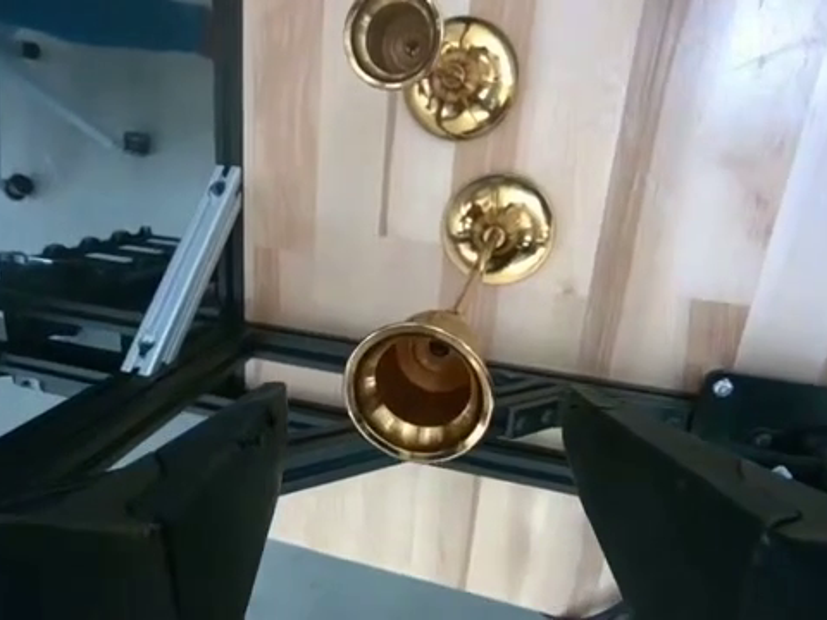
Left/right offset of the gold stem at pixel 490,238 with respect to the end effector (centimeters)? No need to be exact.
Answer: 6 centimeters right
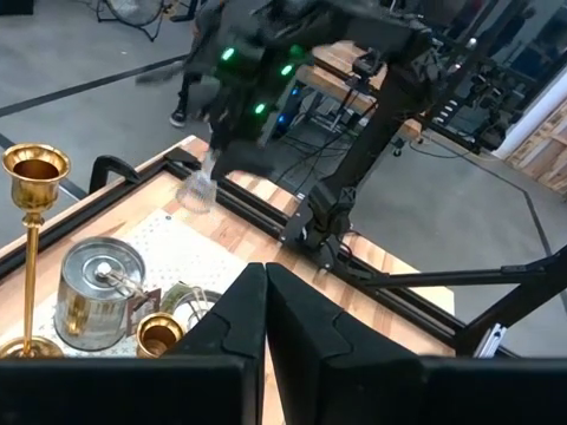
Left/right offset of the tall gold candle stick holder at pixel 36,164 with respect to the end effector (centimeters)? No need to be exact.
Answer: 12 centimeters left
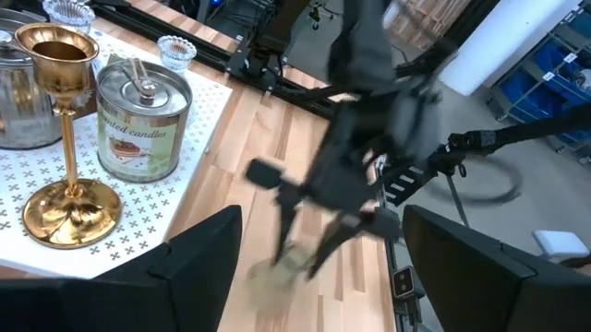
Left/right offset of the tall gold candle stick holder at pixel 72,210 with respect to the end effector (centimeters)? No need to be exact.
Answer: 20 centimeters left
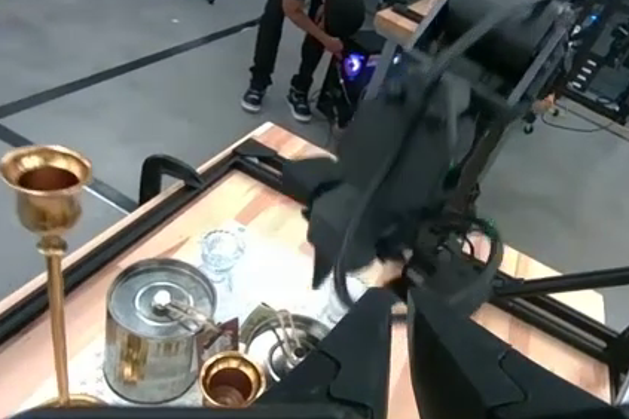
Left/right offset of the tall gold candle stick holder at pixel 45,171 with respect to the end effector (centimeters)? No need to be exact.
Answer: 14 centimeters left
